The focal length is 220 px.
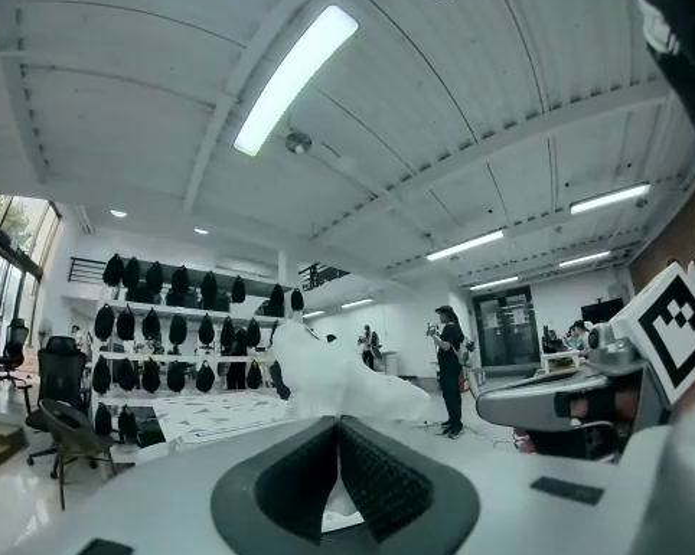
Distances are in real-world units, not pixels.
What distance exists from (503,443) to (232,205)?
418.3 centimetres

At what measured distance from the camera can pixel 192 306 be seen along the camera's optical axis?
1.799m

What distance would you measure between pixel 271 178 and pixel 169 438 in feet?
8.138

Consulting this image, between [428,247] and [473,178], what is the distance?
175.3 cm

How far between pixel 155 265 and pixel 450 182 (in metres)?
3.194

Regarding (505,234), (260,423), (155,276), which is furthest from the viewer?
(505,234)

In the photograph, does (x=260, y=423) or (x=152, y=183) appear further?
(x=152, y=183)

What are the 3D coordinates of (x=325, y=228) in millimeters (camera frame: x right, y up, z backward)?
(-339, 762, -3363)

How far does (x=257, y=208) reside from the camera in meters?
2.763

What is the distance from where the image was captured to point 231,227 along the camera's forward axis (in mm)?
2732

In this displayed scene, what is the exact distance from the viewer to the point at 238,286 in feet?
6.615

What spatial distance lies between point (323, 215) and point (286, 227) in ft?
2.063

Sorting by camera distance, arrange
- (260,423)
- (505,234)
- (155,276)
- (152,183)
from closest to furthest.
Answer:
(260,423)
(155,276)
(152,183)
(505,234)

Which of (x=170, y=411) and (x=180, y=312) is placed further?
(x=180, y=312)

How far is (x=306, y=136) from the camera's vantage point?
1.501 meters

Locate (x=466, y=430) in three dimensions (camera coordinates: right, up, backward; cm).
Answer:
(151.1, -183.6, -213.0)

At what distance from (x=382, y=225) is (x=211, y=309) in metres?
2.591

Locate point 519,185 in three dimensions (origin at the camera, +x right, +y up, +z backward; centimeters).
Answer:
(220.1, 124.7, -237.8)

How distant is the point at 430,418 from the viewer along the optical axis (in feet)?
8.913

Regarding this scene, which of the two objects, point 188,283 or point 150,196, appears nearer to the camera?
point 188,283

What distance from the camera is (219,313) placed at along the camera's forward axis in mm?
1849

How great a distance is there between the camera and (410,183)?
2.389 metres

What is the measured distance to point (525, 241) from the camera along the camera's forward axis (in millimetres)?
3691
